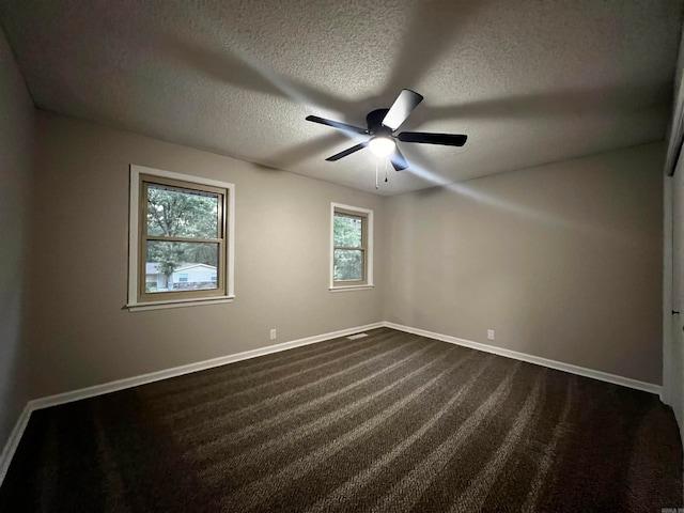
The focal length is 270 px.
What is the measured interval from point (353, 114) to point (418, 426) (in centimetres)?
254

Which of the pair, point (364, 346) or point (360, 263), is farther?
point (360, 263)

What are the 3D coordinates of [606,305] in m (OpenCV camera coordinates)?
(2.84, 0.52, 2.91)

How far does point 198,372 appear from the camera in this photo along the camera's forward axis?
9.85ft

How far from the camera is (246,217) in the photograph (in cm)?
344

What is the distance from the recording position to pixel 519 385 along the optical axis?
2.77m

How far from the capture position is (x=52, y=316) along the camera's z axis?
7.58 ft

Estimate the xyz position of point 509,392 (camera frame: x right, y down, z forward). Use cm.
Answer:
(161, 131, 261)

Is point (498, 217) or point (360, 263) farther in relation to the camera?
point (360, 263)

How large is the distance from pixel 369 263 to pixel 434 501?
3.73 m

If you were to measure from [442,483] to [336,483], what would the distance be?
1.98 feet

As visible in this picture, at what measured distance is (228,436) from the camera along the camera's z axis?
1.94m

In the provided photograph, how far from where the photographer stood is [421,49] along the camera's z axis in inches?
62.6

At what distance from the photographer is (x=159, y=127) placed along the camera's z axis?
8.43 ft

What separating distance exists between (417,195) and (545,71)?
2934 millimetres

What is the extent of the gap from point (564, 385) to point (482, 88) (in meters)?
2.96

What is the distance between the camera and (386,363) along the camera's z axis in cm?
329

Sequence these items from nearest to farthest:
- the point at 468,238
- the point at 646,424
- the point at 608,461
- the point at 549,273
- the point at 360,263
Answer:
the point at 608,461, the point at 646,424, the point at 549,273, the point at 468,238, the point at 360,263

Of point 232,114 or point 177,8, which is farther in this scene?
point 232,114

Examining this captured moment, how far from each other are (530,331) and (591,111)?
248 cm

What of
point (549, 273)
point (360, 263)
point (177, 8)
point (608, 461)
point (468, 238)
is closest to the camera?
point (177, 8)

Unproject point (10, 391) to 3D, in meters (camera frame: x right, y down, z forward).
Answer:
(-2.16, 0.88, 1.76)

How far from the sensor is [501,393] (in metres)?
2.59
